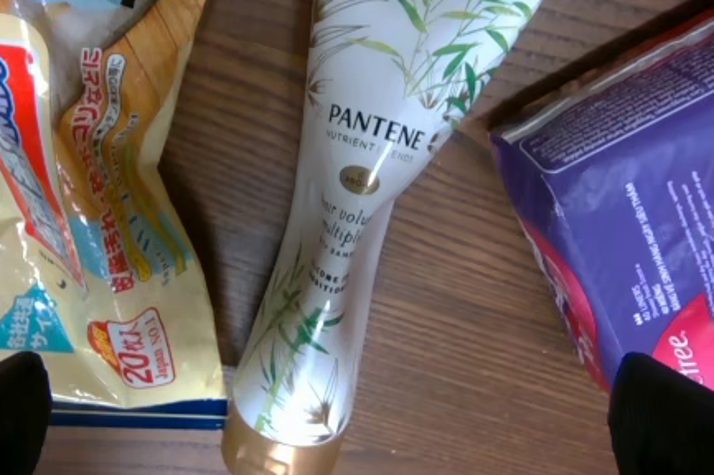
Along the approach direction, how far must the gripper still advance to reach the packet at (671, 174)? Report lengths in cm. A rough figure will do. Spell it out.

Seven centimetres

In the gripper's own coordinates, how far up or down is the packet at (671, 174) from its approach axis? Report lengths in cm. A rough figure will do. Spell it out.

Up: one centimetre

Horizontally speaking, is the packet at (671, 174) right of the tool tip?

Yes

